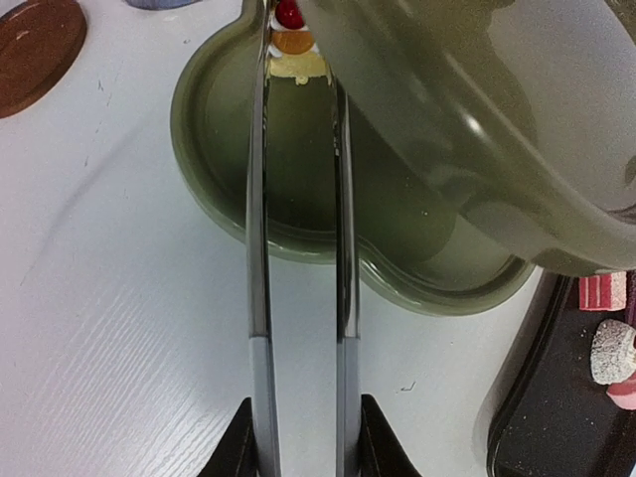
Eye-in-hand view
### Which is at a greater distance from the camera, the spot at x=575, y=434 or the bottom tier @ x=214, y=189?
The spot at x=575, y=434.

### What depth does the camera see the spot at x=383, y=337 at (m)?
0.178m.

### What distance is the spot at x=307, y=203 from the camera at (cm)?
17.7cm.

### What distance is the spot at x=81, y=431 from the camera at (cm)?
13.8cm.

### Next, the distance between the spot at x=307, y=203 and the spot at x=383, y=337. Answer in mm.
83mm.

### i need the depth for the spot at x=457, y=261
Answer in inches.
7.5in.

